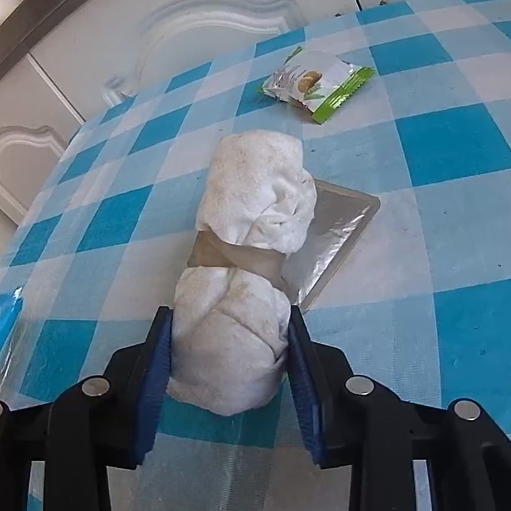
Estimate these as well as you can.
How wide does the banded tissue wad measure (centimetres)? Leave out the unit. 3.5
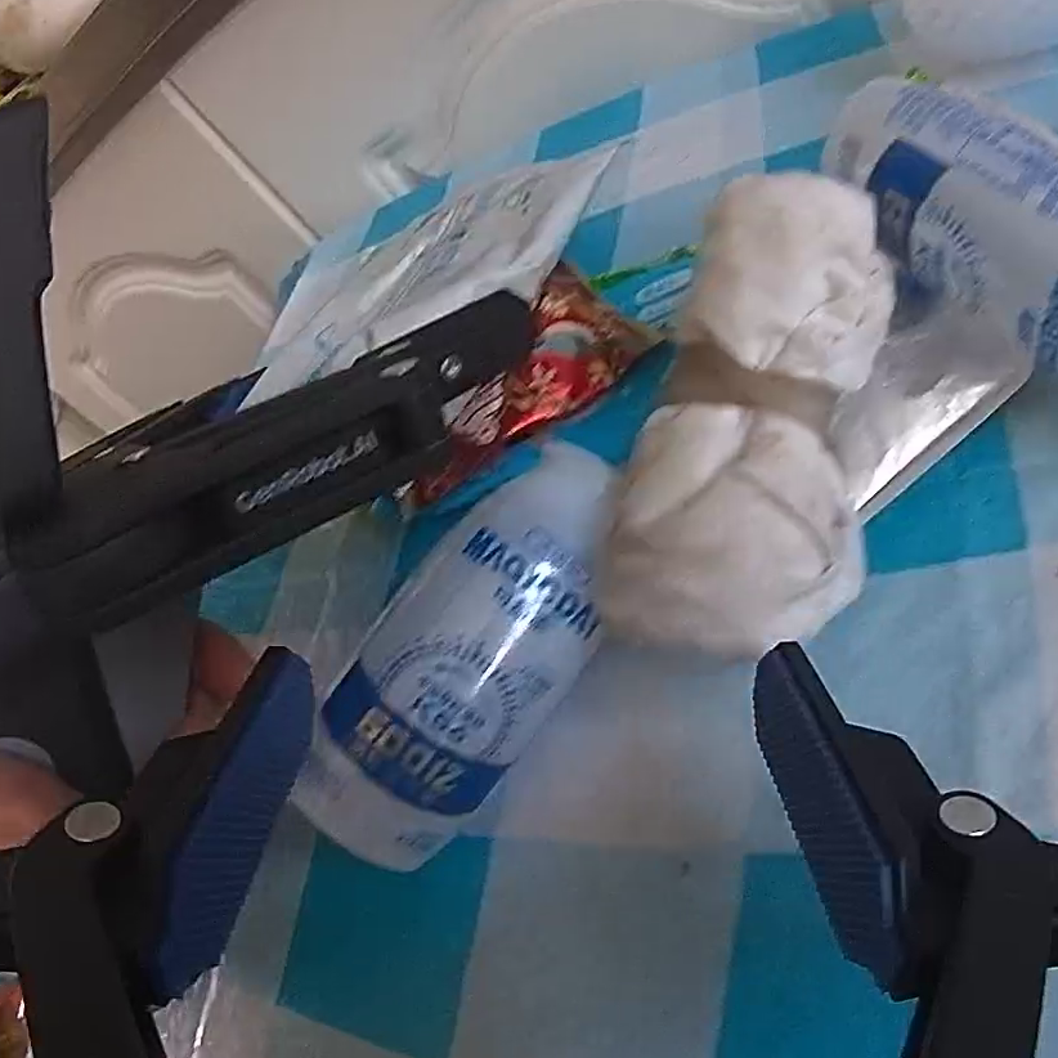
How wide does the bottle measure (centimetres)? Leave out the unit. 4.2
